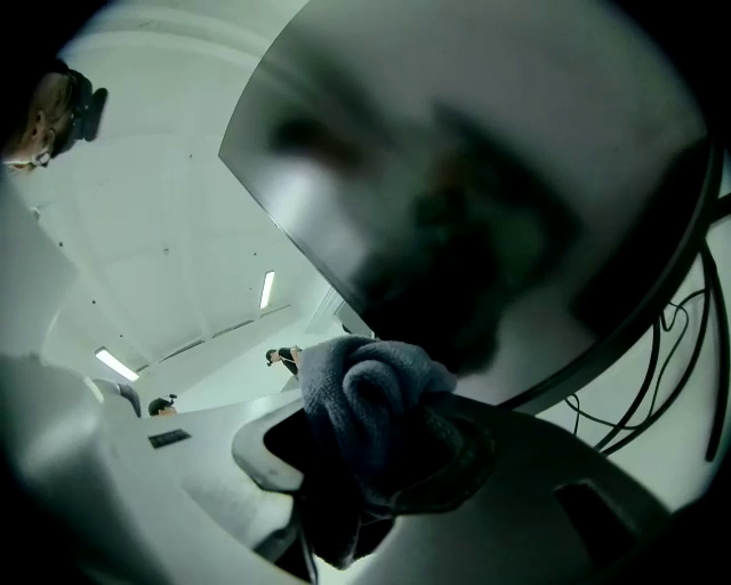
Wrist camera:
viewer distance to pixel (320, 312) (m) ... 4.5
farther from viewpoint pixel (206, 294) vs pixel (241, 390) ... pixel (241, 390)
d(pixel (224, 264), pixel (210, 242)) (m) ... 0.6
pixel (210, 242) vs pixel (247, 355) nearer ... pixel (210, 242)
